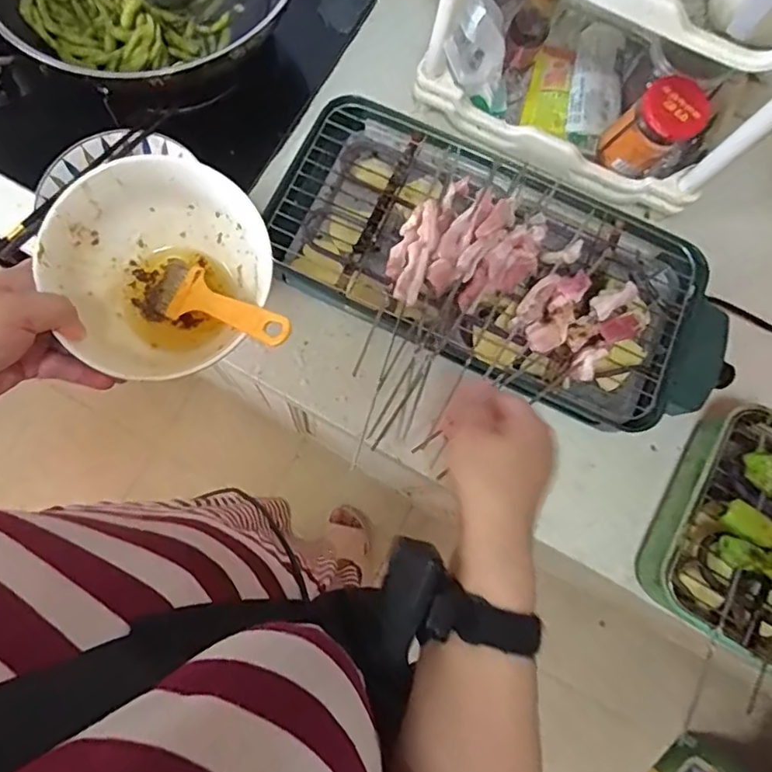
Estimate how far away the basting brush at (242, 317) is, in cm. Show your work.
Opposite edges: (146, 292), (290, 329)
Real span across the view ≈ 10.5 cm
Apparent span = √((290 - 146)² + (329 - 292)²) = 149 px
Focal length ≈ 570 px
Distance from the camera = focal length × real span / apparent span = 570 × 10.5 / 149 = 40.2 cm
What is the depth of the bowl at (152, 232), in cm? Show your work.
Opposite edges: (31, 264), (272, 264)
Real span across the view ≈ 17.6 cm
Apparent span = 272 - 31 = 241 px
Distance from the camera = focal length × real span / apparent span = 570 × 17.6 / 241 = 41.6 cm
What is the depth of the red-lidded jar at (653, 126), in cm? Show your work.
Opposite edges: (696, 82), (610, 170)
Real span across the view ≈ 13.2 cm
Apparent span = √((696 - 610)² + (170 - 82)²) = 123 px
Distance from the camera = focal length × real span / apparent span = 570 × 13.2 / 123 = 61.2 cm
